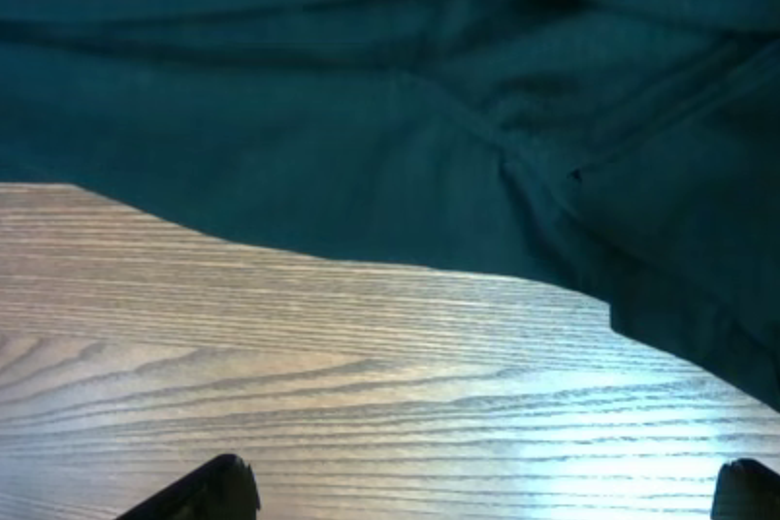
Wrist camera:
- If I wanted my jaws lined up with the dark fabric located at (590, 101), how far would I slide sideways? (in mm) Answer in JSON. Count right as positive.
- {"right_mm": 41}
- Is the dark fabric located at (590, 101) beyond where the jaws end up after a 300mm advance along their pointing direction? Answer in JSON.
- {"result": false}
